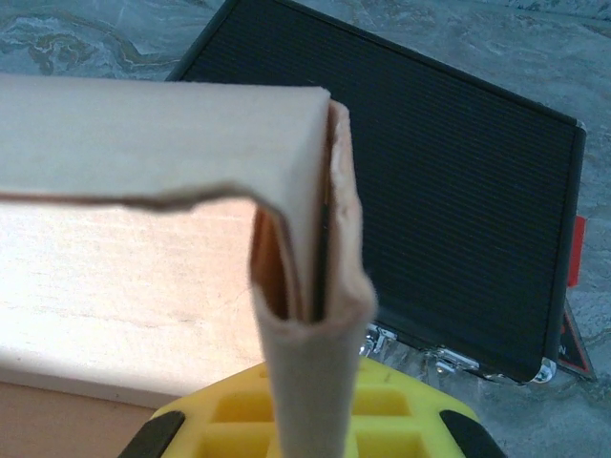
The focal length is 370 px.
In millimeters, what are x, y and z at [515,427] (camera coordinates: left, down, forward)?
(-145, 139, 257)

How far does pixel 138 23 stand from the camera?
34.8cm

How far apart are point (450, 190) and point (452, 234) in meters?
0.03

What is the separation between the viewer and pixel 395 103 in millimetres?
266

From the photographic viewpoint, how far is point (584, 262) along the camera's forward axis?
312mm

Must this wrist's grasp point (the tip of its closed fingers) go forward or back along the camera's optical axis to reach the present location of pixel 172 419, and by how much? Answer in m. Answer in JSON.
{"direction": "back", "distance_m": 0.032}

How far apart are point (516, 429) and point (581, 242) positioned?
16.8cm

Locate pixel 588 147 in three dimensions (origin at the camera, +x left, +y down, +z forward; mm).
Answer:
(-275, -80, 360)

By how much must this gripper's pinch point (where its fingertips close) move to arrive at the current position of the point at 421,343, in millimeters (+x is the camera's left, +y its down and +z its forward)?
(-69, 34, 134)

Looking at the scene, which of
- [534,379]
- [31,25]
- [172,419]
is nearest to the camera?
[172,419]

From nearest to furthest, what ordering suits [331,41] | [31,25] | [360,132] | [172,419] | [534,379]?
[172,419], [534,379], [360,132], [331,41], [31,25]

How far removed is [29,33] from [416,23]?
0.37 meters

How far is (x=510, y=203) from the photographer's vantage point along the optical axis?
24.7cm

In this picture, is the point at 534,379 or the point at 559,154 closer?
the point at 534,379

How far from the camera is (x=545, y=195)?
0.832 ft

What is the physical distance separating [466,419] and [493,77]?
1.328 feet

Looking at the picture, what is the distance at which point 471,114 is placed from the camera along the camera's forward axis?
271 millimetres

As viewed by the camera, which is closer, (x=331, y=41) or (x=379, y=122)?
(x=379, y=122)

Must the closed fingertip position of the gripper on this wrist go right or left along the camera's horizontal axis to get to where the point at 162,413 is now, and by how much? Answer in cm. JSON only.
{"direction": "left", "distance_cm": 2.6}

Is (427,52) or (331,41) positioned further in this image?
(427,52)

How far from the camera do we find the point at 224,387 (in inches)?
2.83

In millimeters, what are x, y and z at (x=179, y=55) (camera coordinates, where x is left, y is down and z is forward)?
(117, -160, 340)

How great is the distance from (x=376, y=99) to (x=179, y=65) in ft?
0.46

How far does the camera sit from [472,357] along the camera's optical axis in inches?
8.50

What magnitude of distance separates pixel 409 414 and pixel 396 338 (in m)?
0.19

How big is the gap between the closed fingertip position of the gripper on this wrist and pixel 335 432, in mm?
36

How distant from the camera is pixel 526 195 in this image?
252 mm
